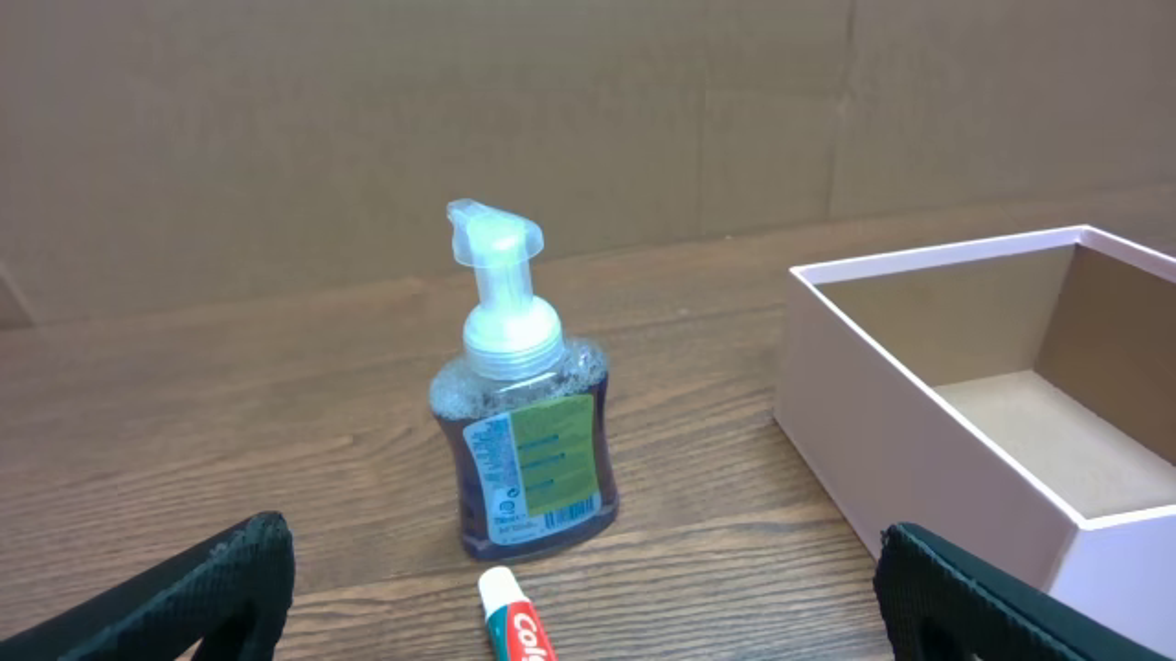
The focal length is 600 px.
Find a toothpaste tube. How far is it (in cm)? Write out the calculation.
Pixel: (508, 625)
Edge pixels: (490, 629), (533, 610)
Size in the image = √((533 - 490)² + (629 - 610)²) = 47 px
Physical size ≈ 2.0 cm
Depth = focal length · physical size / size in the image = 600 · 2.0 / 47 = 25.5 cm
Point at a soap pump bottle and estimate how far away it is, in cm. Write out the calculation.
Pixel: (517, 393)
Edge pixels: (433, 383), (607, 371)
Size in the image = √((607 - 433)² + (383 - 371)²) = 174 px
Physical size ≈ 7.7 cm
Depth = focal length · physical size / size in the image = 600 · 7.7 / 174 = 26.6 cm
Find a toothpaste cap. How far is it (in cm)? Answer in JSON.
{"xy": [500, 590], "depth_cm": 26.3}
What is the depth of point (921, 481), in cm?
23.7
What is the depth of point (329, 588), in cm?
29.1
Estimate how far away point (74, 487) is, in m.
0.370
